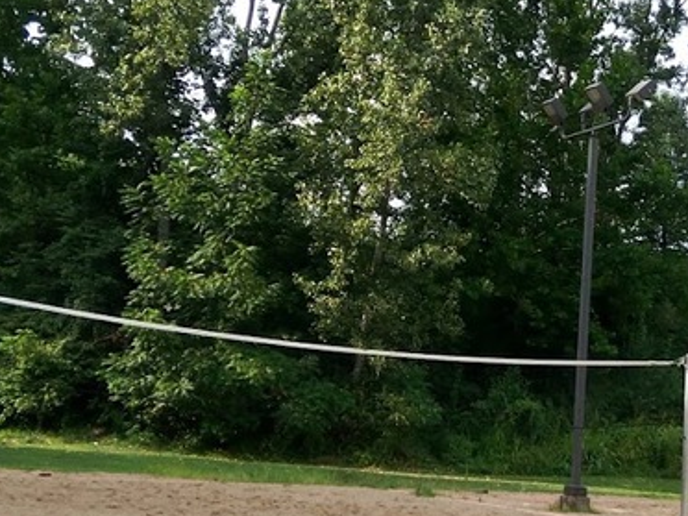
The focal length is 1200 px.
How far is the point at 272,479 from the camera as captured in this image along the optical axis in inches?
770

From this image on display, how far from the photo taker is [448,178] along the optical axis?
26.8m

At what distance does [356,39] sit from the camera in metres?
27.4

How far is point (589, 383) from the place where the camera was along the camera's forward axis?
33.0 meters

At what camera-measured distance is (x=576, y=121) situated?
35.9m

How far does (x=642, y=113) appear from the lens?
34879 millimetres

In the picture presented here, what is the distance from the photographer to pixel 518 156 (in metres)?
34.0

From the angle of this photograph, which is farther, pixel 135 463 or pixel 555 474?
pixel 555 474

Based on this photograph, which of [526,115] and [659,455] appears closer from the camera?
[659,455]

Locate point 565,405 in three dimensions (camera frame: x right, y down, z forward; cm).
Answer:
(586, 393, 3143)

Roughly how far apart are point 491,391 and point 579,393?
14609 mm

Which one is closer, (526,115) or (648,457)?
(648,457)

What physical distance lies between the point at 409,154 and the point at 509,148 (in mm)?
8090

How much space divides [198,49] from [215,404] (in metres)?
8.86

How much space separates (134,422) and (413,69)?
10.1 meters

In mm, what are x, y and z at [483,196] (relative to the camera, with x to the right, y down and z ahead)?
(3299, -1439, 28008)

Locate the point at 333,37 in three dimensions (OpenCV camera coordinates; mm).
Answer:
(-227, -5439, 29604)

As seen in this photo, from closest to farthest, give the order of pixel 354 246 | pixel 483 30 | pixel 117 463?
pixel 117 463 → pixel 354 246 → pixel 483 30

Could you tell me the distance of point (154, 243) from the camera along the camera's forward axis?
2816cm

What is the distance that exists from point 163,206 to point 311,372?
517 cm

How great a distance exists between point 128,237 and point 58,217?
2665 mm

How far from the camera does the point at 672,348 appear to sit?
1419 inches

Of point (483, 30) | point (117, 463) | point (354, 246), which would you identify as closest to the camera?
point (117, 463)
